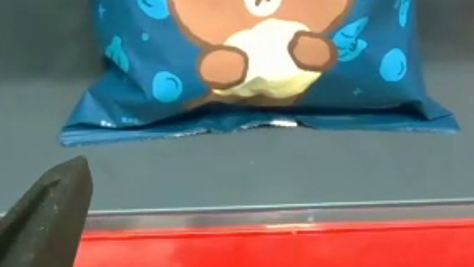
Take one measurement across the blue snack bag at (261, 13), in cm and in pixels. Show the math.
True size ≈ 15.8 cm
Edges: (95, 20), (413, 7)
Size in the image = √((413 − 95)² + (20 − 7)²) = 318 px
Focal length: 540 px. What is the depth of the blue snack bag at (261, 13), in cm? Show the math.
Depth = focal length × true size ÷ size in the image = 540 × 15.8 ÷ 318 = 26.8 cm
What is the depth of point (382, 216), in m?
0.256
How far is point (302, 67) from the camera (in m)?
0.260
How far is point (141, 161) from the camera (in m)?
0.276
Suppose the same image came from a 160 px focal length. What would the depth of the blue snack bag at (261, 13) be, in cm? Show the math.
Depth = focal length × true size ÷ size in the image = 160 × 15.8 ÷ 318 = 7.9 cm
